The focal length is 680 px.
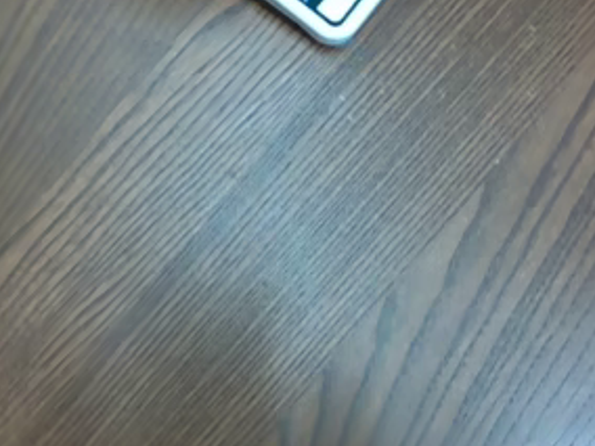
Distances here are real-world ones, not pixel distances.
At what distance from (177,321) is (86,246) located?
0.060 m

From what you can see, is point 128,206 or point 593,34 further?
point 593,34

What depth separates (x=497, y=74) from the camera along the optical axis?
0.357 m

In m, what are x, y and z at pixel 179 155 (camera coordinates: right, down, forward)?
(-0.061, -0.034, 0.342)

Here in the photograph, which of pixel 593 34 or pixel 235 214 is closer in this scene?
pixel 235 214

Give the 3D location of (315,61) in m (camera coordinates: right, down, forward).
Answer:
(0.007, -0.081, 0.352)

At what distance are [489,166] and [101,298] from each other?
201 mm

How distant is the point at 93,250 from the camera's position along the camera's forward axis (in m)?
0.334

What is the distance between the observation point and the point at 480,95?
0.355 m

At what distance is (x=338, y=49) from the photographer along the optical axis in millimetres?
354

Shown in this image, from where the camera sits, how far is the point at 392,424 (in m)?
0.333

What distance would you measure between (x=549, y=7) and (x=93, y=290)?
266 millimetres

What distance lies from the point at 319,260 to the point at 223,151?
7.3cm

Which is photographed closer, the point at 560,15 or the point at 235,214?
the point at 235,214

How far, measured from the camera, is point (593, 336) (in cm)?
34.3

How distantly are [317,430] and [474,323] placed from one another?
0.297ft

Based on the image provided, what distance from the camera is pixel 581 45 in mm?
361

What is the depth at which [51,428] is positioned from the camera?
321 mm

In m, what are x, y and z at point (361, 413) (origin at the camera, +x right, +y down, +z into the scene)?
(0.029, 0.092, 0.332)

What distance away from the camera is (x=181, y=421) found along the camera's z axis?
0.326 m

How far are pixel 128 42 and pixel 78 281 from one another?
127 millimetres
